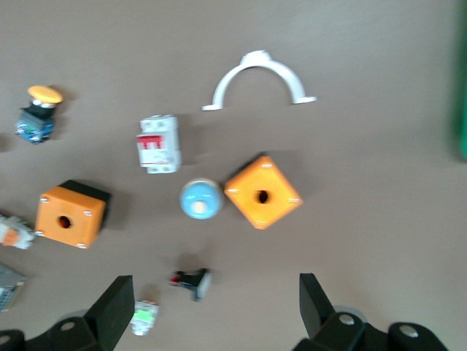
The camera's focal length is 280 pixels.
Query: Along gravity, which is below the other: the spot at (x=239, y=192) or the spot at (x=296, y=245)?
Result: spot at (x=296, y=245)
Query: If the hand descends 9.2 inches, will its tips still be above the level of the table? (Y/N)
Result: Y
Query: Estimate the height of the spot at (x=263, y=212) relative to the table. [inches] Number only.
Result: 2.6
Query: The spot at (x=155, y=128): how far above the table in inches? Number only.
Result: 1.8
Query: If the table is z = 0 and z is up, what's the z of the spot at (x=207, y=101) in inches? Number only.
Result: 0.0
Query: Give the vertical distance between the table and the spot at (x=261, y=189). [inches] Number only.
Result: 2.6
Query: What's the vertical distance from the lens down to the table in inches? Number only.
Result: 16.9
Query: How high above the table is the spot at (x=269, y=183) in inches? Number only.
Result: 2.5
